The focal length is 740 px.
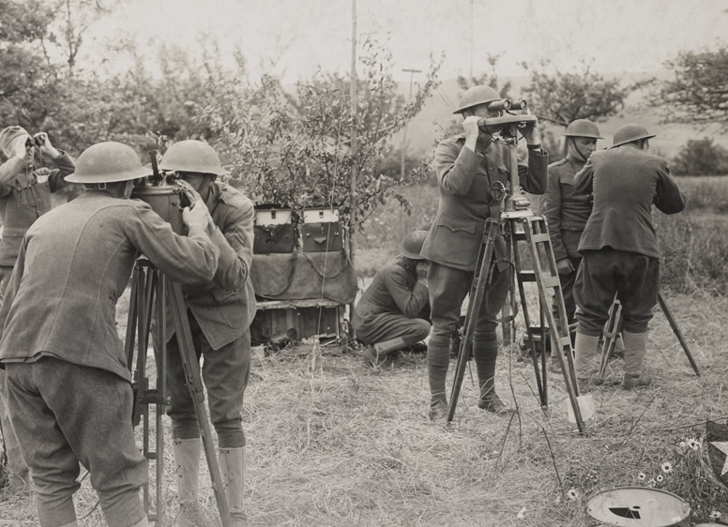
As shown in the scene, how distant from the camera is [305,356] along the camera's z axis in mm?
7001

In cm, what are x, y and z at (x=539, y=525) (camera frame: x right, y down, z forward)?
(86, 128, 362)

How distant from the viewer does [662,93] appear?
34.7 ft

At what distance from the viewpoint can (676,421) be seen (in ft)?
15.6

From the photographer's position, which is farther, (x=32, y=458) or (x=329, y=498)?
(x=329, y=498)

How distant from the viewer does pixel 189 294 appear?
3.52 meters

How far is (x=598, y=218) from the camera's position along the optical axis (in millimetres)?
5774

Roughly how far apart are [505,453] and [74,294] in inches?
107

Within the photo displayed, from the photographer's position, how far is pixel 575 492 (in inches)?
140

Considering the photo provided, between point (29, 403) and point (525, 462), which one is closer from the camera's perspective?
point (29, 403)

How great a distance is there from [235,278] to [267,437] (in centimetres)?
207

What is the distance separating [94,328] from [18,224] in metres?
4.06

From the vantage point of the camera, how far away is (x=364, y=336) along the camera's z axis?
692 centimetres

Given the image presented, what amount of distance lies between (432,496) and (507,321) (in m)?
1.35

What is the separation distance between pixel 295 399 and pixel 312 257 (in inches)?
67.3

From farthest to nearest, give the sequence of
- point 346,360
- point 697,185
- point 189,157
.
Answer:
point 697,185 > point 346,360 > point 189,157

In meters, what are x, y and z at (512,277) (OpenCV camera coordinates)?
(1.00, 0.09, 4.95)

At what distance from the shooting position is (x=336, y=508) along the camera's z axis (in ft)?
13.1

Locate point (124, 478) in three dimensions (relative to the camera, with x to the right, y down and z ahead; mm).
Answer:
(-990, 889, 3076)

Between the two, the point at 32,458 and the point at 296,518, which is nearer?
the point at 32,458

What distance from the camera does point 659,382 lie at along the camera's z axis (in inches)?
238

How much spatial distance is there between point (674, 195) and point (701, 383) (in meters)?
1.53

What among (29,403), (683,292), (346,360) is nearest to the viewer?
(29,403)
